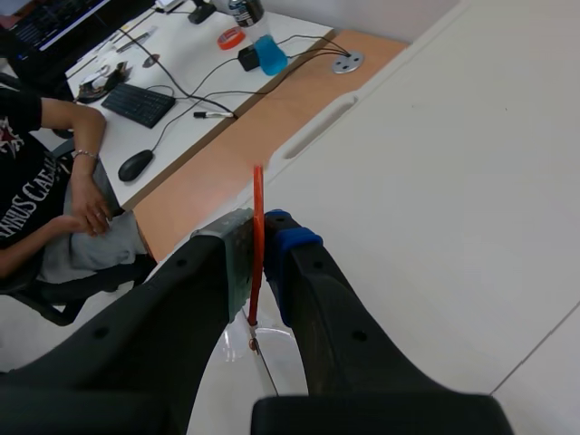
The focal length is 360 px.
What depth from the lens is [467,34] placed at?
36.8 cm

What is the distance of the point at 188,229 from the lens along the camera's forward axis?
70.2cm

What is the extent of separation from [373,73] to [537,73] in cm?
47.1

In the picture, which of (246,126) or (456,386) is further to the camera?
(246,126)

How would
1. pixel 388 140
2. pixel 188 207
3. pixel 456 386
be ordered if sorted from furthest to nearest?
1. pixel 188 207
2. pixel 388 140
3. pixel 456 386

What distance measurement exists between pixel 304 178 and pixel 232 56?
0.82 meters

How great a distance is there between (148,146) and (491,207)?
2.881ft

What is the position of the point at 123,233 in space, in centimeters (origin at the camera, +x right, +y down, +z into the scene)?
(-51.6, 5.5, 105.9)

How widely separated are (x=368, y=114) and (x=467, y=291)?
0.20 meters

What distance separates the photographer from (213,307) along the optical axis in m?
0.10

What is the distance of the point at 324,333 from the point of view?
2.66 inches

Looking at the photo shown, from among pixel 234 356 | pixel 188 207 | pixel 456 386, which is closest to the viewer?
pixel 456 386

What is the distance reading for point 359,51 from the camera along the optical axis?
807 millimetres

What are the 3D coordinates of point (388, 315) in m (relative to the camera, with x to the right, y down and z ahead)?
(0.065, 0.070, 0.247)

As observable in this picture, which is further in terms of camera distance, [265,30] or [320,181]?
[265,30]

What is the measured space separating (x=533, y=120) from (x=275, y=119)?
22.70 inches

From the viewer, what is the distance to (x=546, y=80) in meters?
0.30

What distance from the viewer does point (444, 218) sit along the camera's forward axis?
0.27 metres

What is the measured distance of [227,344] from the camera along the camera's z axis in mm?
284

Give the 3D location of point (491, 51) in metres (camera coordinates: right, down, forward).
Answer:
(0.192, -0.161, 0.343)

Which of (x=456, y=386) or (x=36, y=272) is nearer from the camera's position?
(x=456, y=386)

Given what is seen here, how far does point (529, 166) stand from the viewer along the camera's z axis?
26.5cm

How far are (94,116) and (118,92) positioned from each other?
161 millimetres
